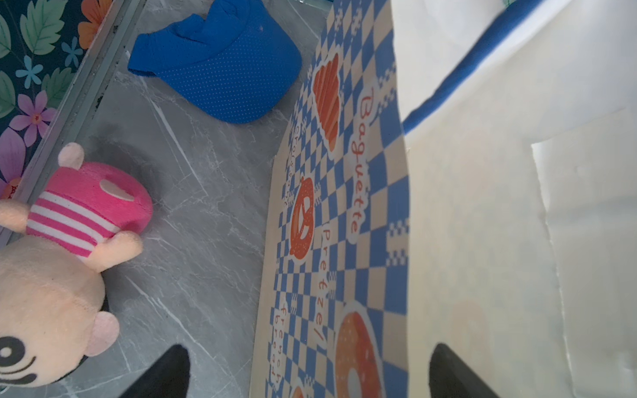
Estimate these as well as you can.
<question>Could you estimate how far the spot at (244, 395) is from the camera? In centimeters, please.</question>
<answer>29.9cm</answer>
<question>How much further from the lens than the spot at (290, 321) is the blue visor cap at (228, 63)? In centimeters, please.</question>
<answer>17.0cm</answer>
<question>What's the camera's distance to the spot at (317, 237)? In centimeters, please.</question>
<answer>14.6cm</answer>
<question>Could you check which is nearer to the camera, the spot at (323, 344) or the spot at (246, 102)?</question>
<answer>the spot at (323, 344)</answer>
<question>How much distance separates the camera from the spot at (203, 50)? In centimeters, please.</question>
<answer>33.2cm</answer>
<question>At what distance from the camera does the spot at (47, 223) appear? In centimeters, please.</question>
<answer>23.8cm</answer>
